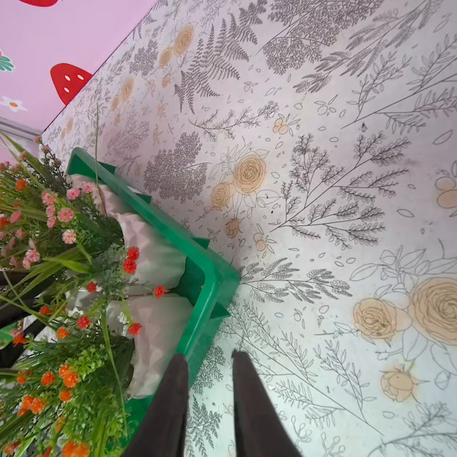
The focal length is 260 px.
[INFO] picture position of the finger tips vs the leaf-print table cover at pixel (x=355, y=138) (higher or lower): lower
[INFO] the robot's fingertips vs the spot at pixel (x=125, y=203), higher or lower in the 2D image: lower
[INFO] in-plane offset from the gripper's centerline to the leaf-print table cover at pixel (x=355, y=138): right by 118 millimetres, up by 53 millimetres
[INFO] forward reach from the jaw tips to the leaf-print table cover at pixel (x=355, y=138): 152 millimetres
